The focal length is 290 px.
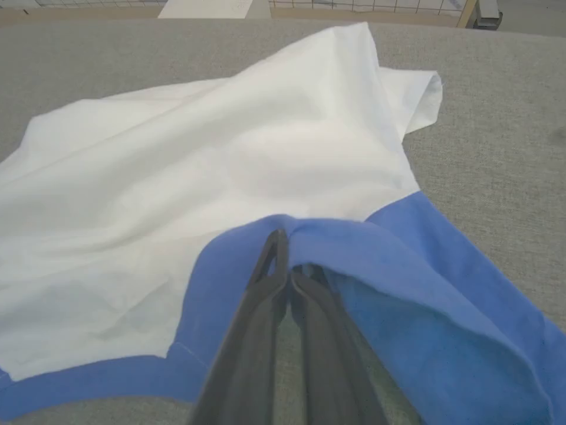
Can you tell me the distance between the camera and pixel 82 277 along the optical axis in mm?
154

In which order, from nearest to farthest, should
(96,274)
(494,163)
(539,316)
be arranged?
(539,316) → (96,274) → (494,163)

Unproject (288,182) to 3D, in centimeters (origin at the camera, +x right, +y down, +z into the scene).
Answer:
(0.3, -1.6, 16.2)

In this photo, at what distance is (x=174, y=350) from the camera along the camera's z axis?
14.5 cm

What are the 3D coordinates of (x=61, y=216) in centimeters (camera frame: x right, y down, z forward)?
(-12.7, 0.3, 16.2)

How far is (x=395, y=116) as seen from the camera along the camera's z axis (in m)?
0.169

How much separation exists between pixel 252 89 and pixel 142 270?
0.114 m

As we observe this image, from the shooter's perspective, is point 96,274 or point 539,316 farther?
point 96,274

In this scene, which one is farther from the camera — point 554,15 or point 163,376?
point 554,15

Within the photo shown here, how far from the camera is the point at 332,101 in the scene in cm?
16.1

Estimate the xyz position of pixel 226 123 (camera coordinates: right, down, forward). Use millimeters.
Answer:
(-30, -48, 155)

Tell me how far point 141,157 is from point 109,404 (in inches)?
5.09

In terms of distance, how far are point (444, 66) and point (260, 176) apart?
0.558 ft

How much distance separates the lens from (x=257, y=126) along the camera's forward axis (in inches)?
6.37

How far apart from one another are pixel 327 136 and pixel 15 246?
0.194 metres

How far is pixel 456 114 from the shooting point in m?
0.195

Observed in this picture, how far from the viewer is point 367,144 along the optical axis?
156 millimetres

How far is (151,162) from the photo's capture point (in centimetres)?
15.8

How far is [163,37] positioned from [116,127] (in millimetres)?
161

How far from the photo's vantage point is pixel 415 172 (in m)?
0.179

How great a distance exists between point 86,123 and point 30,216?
0.214 ft

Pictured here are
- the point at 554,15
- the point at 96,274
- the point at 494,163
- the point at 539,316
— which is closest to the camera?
the point at 539,316

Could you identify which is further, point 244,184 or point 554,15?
point 554,15
